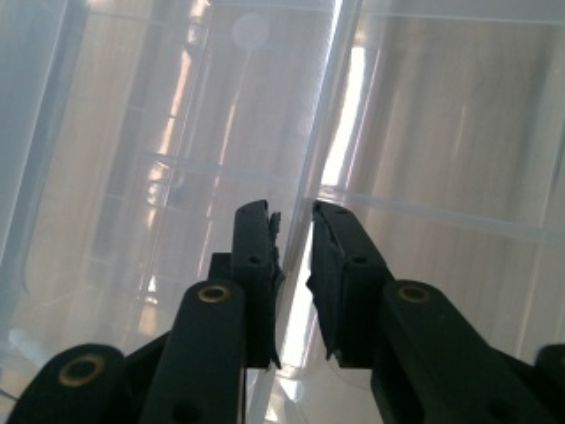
For this image, determine the depth of the spot at (278, 143). Answer: Approximately 29.0 centimetres.
Depth reading at the spot at (553, 320)? Answer: It's about 25.3 centimetres away.
distance from camera to the spot at (447, 196)? Answer: The depth is 27.8 centimetres.
